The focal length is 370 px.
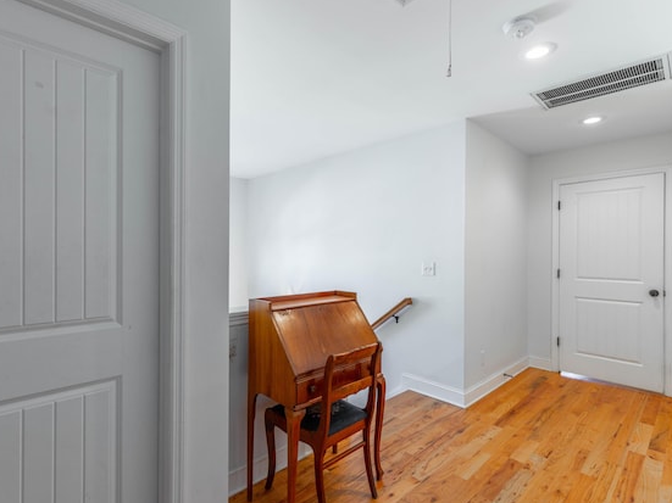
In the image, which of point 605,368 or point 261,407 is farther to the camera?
point 605,368

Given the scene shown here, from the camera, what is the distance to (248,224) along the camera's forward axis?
218 inches

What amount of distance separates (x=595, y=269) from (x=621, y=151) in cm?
116

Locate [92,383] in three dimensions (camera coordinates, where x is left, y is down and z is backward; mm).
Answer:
(814, 439, -1173)

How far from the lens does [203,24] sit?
4.48 ft

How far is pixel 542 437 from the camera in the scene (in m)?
2.63

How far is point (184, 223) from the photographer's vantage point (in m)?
1.30

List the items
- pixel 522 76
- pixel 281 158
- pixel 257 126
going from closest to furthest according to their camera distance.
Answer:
1. pixel 522 76
2. pixel 257 126
3. pixel 281 158

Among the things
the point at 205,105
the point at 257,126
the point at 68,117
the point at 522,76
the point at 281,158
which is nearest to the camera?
the point at 68,117

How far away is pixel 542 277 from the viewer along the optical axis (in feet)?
13.6

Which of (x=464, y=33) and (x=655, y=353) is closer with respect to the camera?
(x=464, y=33)

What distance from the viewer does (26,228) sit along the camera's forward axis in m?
1.05

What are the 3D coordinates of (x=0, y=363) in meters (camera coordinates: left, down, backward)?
(0.97, 0.33, -1.00)

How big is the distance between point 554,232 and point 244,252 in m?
4.04

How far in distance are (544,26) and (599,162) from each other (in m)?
2.52

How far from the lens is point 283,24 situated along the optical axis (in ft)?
5.86

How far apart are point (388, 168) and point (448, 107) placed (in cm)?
91

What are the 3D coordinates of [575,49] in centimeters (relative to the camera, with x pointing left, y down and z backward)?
(-129, -110, -208)

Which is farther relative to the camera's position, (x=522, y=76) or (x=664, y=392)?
(x=664, y=392)

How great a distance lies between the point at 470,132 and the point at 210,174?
249 centimetres

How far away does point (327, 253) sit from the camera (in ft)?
14.1

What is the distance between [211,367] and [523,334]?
12.3 ft

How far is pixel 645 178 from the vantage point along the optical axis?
356 cm
